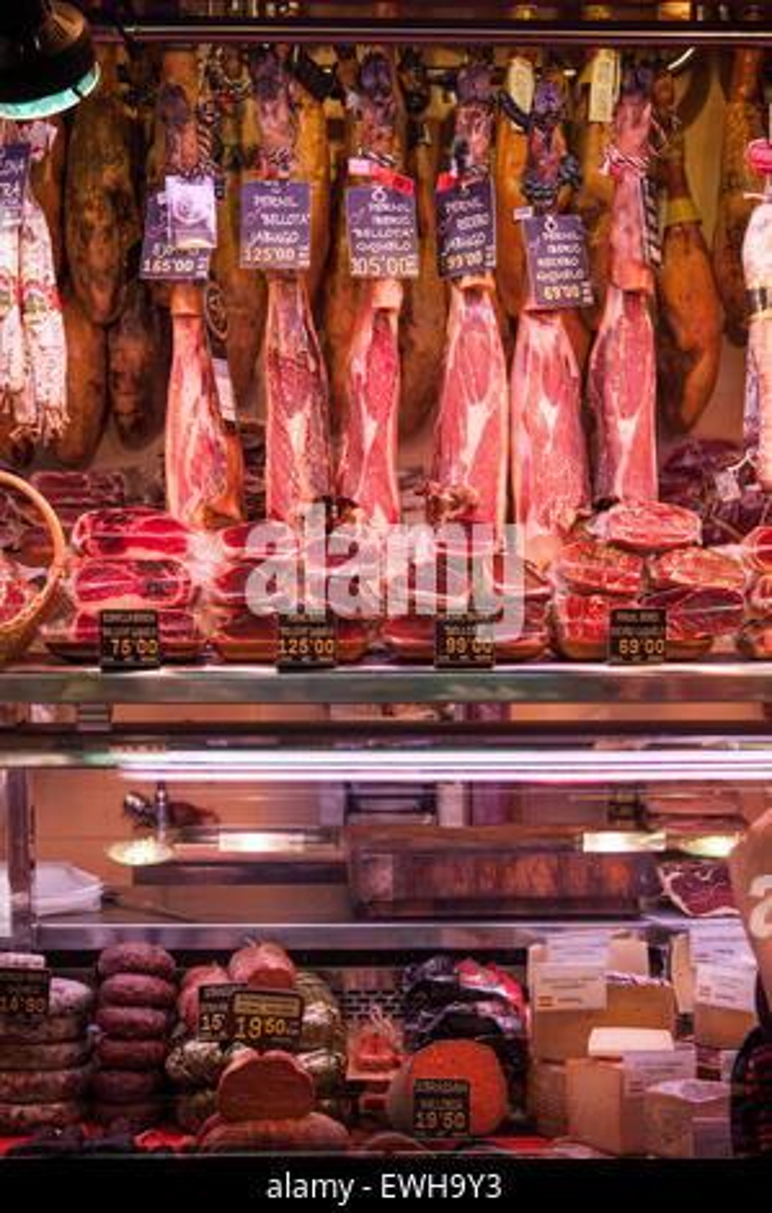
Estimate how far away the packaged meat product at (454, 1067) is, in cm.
268.9
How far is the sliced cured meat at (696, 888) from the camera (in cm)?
292.0
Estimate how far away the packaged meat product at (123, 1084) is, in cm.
274.2
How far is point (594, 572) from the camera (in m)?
2.619
